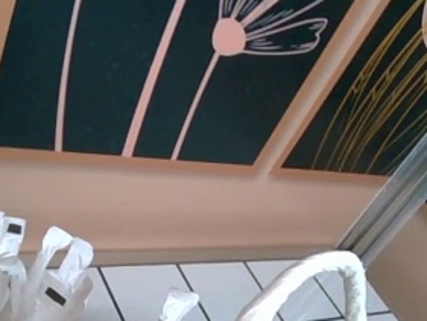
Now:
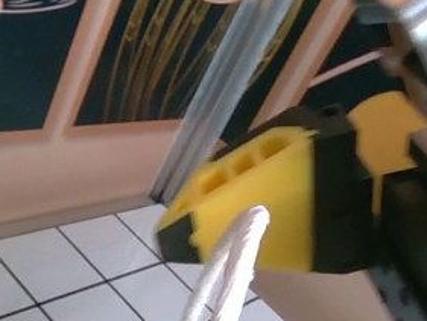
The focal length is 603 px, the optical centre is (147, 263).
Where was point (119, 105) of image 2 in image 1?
[330, 153]
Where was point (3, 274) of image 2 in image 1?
hidden
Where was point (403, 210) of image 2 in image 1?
out of view
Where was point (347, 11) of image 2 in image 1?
out of view
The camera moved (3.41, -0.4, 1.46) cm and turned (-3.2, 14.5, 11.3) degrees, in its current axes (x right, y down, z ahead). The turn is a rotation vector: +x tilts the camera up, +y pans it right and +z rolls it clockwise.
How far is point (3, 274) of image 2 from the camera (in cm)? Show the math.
Same point in image 1: hidden, so can't triangulate
Depth ≈ 62.3 cm
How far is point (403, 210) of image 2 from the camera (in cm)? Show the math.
Same point in image 1: out of view, so can't triangulate
Depth ≈ 19.4 cm
